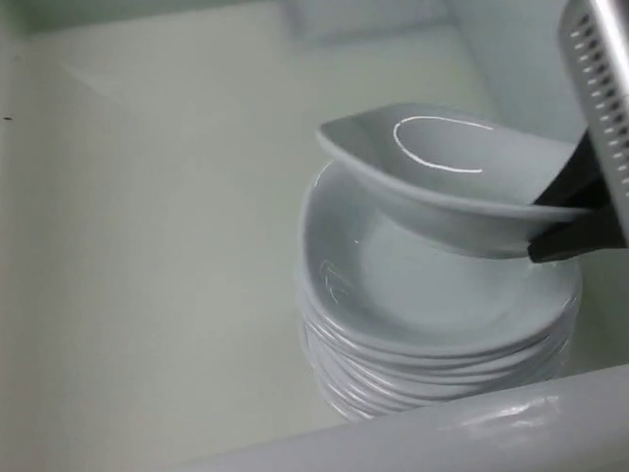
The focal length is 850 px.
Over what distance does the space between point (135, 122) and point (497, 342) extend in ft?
1.151

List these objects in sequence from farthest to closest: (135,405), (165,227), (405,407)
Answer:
1. (165,227)
2. (135,405)
3. (405,407)

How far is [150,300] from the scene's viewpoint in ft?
1.664

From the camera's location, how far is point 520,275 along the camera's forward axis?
0.394 metres

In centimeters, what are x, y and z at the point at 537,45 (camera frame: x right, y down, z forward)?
(13.6, -11.7, 51.1)

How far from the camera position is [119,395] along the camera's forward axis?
468 millimetres

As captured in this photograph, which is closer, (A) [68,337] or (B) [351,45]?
(A) [68,337]

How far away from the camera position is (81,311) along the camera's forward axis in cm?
50.6

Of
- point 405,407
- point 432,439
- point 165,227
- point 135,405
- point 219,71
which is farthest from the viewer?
point 219,71

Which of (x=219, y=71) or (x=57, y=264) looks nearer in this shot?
(x=57, y=264)

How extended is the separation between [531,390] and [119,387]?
25.5cm

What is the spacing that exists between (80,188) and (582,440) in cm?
39.0

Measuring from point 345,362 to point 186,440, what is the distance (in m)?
0.117

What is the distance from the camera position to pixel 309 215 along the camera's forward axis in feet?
1.341

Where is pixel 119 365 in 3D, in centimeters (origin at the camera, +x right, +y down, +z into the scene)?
(-10.6, 7.1, 47.9)

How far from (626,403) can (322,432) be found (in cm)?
10.5

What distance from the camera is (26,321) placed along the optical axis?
50.5 cm

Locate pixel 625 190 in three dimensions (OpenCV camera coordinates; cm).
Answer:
(7.4, -1.1, 19.7)

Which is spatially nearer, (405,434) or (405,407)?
(405,434)

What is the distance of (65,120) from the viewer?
0.615 m

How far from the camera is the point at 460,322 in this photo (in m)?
0.384

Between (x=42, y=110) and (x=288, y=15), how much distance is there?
198mm

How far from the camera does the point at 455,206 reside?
0.295 m
